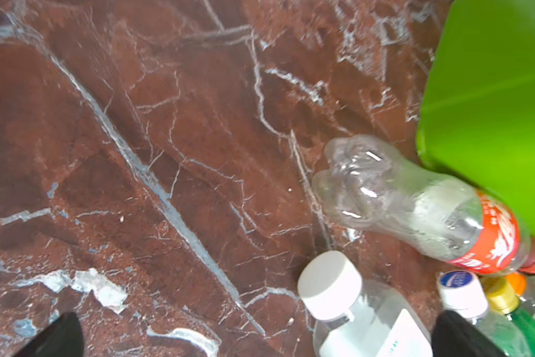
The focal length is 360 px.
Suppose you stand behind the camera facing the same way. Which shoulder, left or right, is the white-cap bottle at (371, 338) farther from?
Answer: Left
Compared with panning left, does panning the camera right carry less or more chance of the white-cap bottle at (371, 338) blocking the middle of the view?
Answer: More
